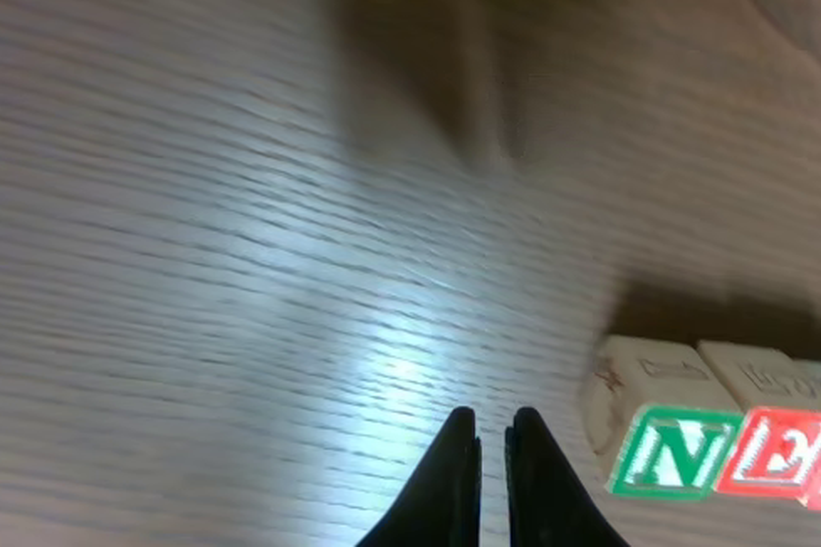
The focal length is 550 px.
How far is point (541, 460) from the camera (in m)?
0.072
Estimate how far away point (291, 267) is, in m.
0.136
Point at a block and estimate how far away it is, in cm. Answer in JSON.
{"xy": [662, 415], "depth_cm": 12.8}
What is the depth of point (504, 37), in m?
0.121
